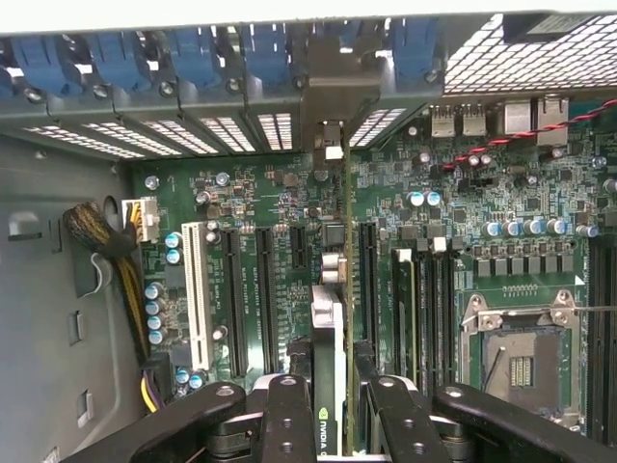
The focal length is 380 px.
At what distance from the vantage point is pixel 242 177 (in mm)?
226

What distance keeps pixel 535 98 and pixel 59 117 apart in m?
0.218

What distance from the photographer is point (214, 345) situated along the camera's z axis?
233mm

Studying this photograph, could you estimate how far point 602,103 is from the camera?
216mm

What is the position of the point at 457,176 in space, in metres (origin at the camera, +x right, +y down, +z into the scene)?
(0.090, -0.036, 0.228)

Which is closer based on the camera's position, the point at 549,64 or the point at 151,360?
the point at 549,64

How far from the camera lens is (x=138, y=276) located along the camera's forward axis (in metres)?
0.218

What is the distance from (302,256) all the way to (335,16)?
15.8cm

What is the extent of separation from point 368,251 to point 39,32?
0.600 ft

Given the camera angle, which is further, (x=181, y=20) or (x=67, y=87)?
(x=67, y=87)

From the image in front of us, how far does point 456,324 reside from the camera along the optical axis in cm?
23.6

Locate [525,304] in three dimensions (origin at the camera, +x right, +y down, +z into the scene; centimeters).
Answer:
(13.7, 4.3, 23.6)

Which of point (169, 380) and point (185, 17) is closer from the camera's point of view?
point (185, 17)

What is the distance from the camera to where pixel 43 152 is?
154 mm

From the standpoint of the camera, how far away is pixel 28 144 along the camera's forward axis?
0.146 metres

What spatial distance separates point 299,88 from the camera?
0.117m

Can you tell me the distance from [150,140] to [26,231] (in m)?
0.060

